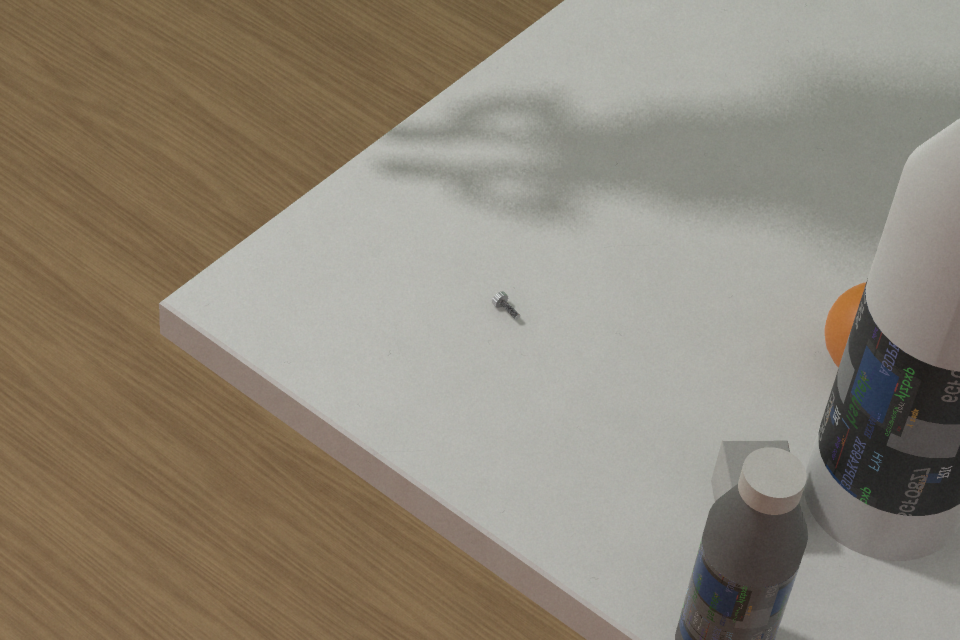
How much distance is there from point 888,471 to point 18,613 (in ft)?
3.495

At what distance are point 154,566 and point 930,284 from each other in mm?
1135

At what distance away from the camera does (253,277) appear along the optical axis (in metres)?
1.255

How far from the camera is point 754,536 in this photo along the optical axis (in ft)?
3.328

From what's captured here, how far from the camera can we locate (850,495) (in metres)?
1.135

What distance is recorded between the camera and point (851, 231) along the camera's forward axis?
1.325m

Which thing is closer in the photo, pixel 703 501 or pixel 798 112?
pixel 703 501

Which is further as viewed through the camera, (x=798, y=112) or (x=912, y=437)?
(x=798, y=112)

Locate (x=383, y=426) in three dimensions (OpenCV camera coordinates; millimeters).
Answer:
(-53, 59, 1188)

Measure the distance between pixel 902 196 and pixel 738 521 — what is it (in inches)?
6.74

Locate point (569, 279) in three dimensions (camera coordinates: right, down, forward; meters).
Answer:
(0.053, -0.024, 1.276)

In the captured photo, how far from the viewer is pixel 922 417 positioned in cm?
107.1

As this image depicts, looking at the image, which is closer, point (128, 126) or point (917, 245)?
point (917, 245)

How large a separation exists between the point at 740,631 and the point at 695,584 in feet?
0.104

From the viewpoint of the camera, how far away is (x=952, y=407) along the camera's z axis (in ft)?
3.486

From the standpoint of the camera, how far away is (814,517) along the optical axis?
117.2cm

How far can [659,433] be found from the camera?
120.3 centimetres
